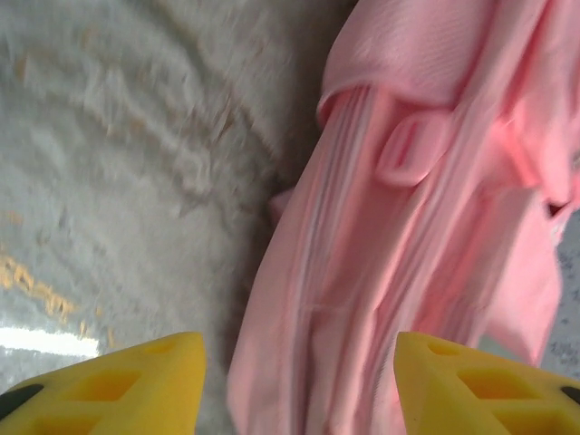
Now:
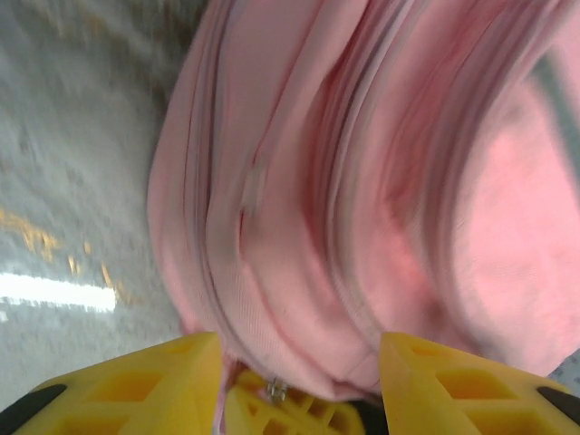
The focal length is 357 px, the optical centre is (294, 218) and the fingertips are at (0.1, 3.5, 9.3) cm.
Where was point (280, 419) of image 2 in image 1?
out of view
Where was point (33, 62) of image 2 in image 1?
[82, 154]
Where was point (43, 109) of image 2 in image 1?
[83, 192]
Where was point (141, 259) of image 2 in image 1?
[143, 322]
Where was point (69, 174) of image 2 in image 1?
[95, 247]
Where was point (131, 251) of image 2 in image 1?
[135, 315]
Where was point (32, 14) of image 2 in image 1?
[89, 119]
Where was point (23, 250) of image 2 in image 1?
[42, 315]
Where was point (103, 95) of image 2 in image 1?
[134, 181]
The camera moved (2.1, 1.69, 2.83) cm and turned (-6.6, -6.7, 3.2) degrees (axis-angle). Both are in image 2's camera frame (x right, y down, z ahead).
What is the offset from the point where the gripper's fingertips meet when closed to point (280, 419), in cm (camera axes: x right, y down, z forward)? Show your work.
Same point in image 1: out of view, so can't triangulate
Depth: about 15.8 cm
Right of the camera = (x - centre x) * depth / focal length = (280 - 294) * 15.8 / 357 = -0.6 cm
Down from the camera = (y - centre y) * depth / focal length = (419 - 218) * 15.8 / 357 = 8.9 cm
Offset = (right, down, depth) - fingertips = (-0.6, 8.9, 15.8) - (0.1, 3.5, 9.3) = (-0.7, 5.4, 6.5) cm
If I closed now, would that point be between the fingertips? no
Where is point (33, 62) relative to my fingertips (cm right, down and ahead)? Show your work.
Same point in image 1: (82, 154)
Lens distortion: small
With the camera's turn undone = (82, 154) rotated by (6.6, 6.7, -3.2) degrees = (126, 126)
Shift in x = 126 - 33 = 93 px
Pixels from centre = 126 - 294 = -168 px
Depth = (focal length * move right - pixels from centre * move ahead) / shift = (357 * 2.1 - (-168) * 2.83) / 93 = (749.7 - (-475.44)) / 93 = 1225.14 / 93 = 13.2 cm
Right of the camera = (x - centre x) * depth / focal length = (33 - 294) * 13.2 / 357 = -9.7 cm
Down from the camera = (y - centre y) * depth / focal length = (62 - 218) * 13.2 / 357 = -5.8 cm
Offset = (right, down, depth) - fingertips = (-9.7, -5.8, 13.2) - (0.1, 3.5, 9.3) = (-9.8, -9.3, 3.9) cm
If I closed now, would that point be between the fingertips? no
